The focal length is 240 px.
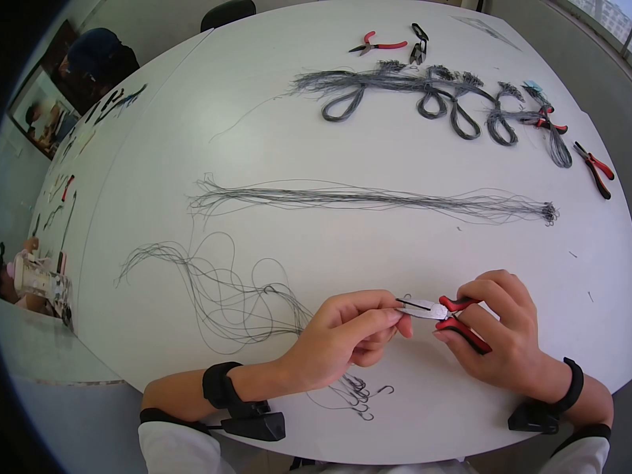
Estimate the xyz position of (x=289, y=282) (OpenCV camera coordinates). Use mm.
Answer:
(-29, 48, 255)

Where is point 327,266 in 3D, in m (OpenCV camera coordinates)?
(0.011, 0.031, 0.253)

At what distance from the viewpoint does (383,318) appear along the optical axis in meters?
0.163

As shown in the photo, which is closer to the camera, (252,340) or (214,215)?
(252,340)

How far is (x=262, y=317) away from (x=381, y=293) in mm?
138

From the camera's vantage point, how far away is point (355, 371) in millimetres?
214

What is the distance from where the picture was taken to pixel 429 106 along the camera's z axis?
0.292 metres

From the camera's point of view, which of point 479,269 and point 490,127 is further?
point 490,127

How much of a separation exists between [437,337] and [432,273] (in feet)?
0.276

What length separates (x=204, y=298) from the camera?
0.905 ft

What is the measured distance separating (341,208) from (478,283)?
165mm

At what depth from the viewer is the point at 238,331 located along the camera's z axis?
253 mm

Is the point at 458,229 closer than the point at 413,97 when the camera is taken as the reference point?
Yes

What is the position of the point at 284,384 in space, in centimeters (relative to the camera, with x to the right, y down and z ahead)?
(-3.0, 11.8, 17.0)

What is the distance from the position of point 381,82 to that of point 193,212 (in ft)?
1.129

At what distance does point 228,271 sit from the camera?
0.915 ft

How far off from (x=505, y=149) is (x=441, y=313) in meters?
0.264

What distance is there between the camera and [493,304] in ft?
0.461

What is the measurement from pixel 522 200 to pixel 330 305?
27.3cm

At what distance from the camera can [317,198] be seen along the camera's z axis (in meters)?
0.282

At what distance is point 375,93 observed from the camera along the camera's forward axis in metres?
0.322
